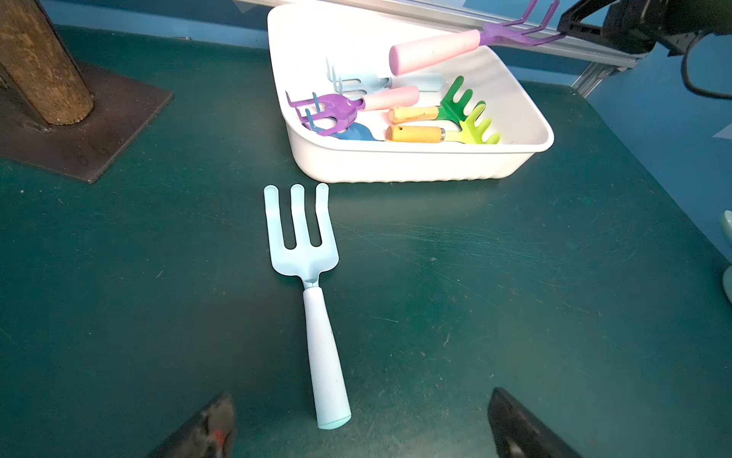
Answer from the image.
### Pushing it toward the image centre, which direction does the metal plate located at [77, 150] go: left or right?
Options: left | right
right

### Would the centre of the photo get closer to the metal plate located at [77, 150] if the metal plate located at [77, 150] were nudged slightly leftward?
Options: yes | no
no

